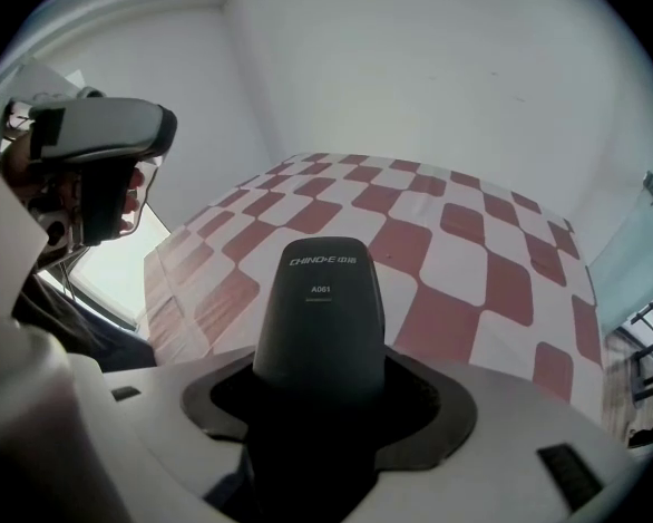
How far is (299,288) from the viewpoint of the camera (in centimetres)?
8.9

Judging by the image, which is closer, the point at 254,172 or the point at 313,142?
the point at 313,142

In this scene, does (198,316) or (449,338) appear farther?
(198,316)

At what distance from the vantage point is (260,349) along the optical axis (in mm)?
79

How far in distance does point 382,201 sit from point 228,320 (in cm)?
27.2

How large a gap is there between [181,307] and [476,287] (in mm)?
360

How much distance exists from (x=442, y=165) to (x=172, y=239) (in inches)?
44.64

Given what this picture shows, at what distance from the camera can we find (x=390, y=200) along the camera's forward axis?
256 millimetres

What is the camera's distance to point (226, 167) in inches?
42.23

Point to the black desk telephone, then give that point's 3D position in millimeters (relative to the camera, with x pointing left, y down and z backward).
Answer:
(320, 309), at (3, 23, -81)

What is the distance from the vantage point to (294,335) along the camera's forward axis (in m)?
0.078

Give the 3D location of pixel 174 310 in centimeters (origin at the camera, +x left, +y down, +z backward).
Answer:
(21.3, 6.9, -18.3)

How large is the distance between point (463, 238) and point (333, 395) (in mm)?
227

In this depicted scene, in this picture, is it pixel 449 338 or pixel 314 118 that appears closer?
pixel 449 338

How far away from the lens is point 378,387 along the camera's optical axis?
0.205ft

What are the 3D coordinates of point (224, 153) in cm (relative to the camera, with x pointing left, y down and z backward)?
(75.7, -80.8, -101.3)

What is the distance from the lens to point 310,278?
9.1 cm

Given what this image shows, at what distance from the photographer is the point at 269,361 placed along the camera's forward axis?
7.4 cm
